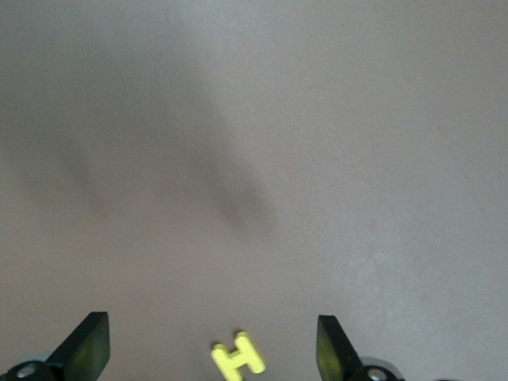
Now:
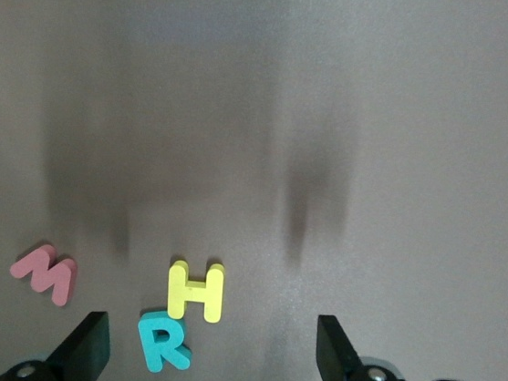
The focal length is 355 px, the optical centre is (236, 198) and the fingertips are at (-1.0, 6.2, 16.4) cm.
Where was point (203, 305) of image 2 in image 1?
[247, 365]
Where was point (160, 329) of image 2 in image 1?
out of view
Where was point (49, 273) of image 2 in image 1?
out of view
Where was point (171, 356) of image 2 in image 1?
out of view
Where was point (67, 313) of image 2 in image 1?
out of view
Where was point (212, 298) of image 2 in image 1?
[250, 357]
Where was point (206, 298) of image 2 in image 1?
[246, 359]
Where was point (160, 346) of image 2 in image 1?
out of view
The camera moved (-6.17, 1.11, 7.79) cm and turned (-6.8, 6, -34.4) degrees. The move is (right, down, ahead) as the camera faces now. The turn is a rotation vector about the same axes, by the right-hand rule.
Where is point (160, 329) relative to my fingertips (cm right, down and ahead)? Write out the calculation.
Match in image 1: out of view, so can't triangulate
Depth by eye ≈ 19.7 cm
Right of the camera = (x - centre x) × depth / focal length = (160 - 236) × 19.7 / 355 = -4.2 cm
Down from the camera = (y - centre y) × depth / focal length = (329 - 198) × 19.7 / 355 = 7.3 cm
From the fingertips = (right, down, depth) - fingertips = (-4.2, 7.3, 19.7) - (-1.0, 6.2, 16.4) = (-3.2, 1.1, 3.3) cm
Between the fingers? no
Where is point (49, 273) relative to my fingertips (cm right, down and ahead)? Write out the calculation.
Match in image 1: out of view, so can't triangulate
Depth by eye ≈ 19.4 cm
Right of the camera = (x - centre x) × depth / focal length = (49 - 236) × 19.4 / 355 = -10.2 cm
Down from the camera = (y - centre y) × depth / focal length = (273 - 198) × 19.4 / 355 = 4.1 cm
From the fingertips = (right, down, depth) - fingertips = (-10.2, 4.1, 19.4) - (-1.0, 6.2, 16.4) = (-9.2, -2.1, 3.0) cm
Between the fingers? no
